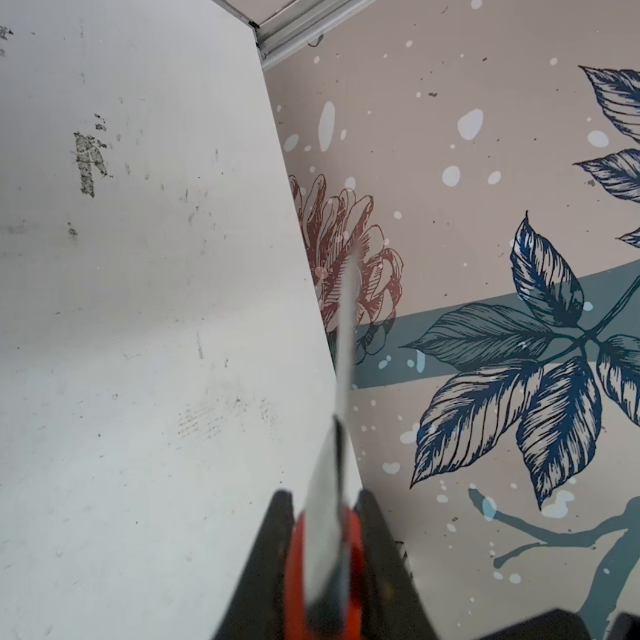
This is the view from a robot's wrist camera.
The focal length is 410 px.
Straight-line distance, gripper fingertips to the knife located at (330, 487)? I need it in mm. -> About 9 mm.
